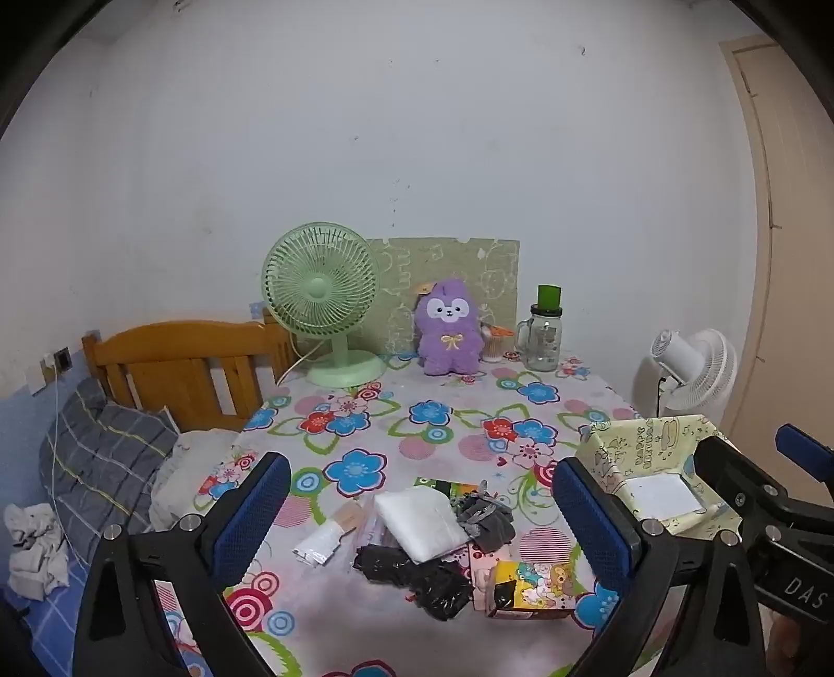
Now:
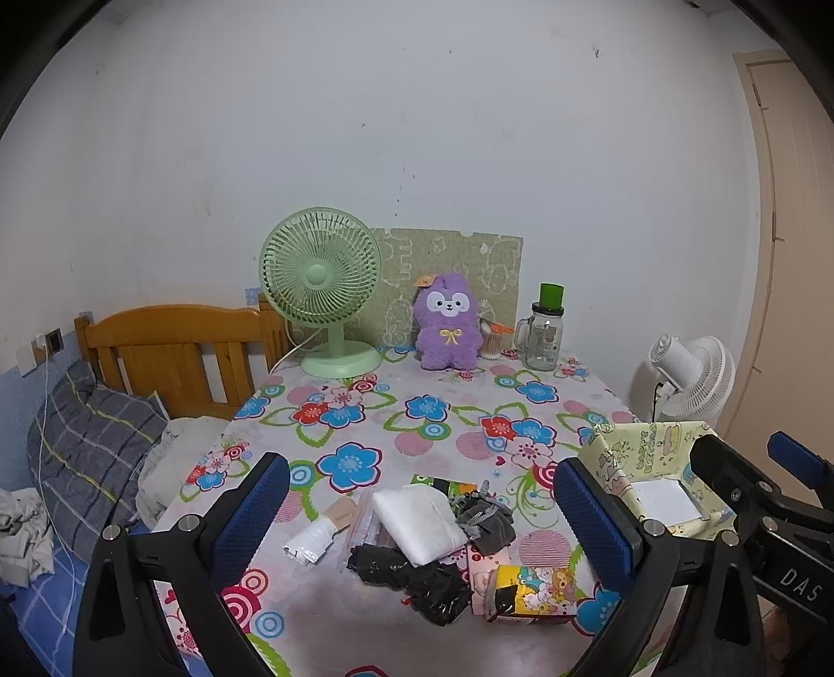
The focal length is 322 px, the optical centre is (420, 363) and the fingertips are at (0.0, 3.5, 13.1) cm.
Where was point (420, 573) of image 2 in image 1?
[421, 570]
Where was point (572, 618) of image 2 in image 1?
[571, 612]
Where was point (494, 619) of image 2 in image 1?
[494, 614]
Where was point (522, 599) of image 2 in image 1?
[521, 593]
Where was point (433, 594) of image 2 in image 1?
[435, 591]
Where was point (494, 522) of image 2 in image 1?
[492, 520]
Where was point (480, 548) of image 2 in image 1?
[481, 546]
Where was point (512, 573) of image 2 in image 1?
[511, 569]
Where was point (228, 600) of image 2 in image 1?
[241, 601]
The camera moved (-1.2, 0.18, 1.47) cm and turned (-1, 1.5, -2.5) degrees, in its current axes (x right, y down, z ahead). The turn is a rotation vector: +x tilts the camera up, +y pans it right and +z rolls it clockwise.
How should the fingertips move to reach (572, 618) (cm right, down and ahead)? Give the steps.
In image 1: (571, 612)
Lens distortion: too large to triangulate
Estimated depth ≈ 17.9 cm
Right of the camera ≈ 12.5 cm
Down from the camera ≈ 21.0 cm
From the fingertips = (right, down, depth) − fingertips = (12.5, 21.0, 17.9) − (0.0, 3.5, 13.1) = (12.5, 17.5, 4.8) cm
Would closing now pinch that exact spot? no
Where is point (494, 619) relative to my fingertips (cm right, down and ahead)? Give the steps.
In image 1: (494, 614)
Lens distortion: too large to triangulate
Estimated depth ≈ 19.1 cm
Right of the camera ≈ 5.9 cm
Down from the camera ≈ 20.5 cm
From the fingertips = (right, down, depth) − fingertips = (5.9, 20.5, 19.1) − (0.0, 3.5, 13.1) = (5.9, 17.0, 6.0) cm
Would closing now pinch that exact spot? no
